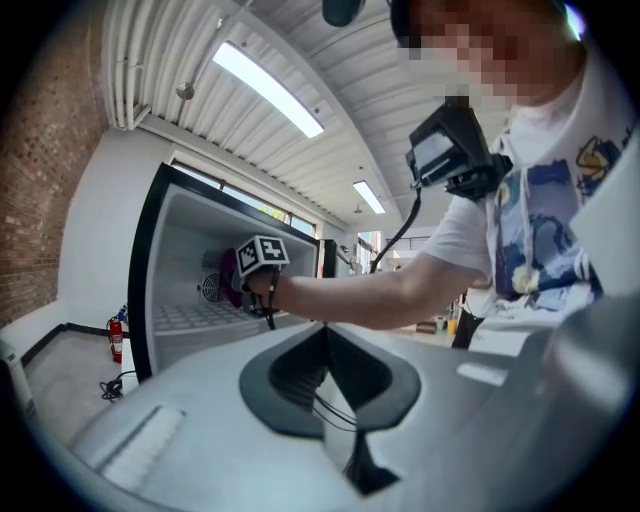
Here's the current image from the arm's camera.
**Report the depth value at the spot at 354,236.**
Approximately 433.6 centimeters

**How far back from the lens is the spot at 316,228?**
Approximately 397.5 centimeters

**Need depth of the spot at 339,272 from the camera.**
Approximately 44.9 centimeters

